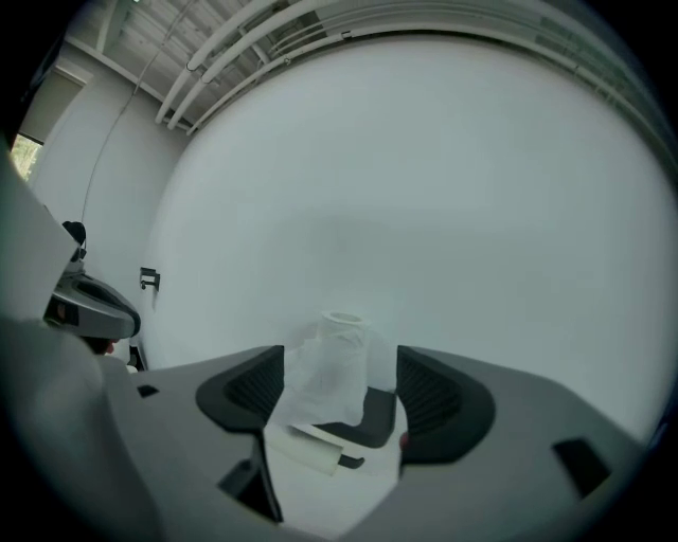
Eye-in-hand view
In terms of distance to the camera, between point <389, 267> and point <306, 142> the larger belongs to point <306, 142>.
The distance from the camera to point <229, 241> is 34.8 cm.
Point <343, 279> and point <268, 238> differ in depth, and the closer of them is point <343, 279>.
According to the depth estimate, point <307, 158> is 30.2 cm from the camera.
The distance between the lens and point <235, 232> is 34.4 cm.
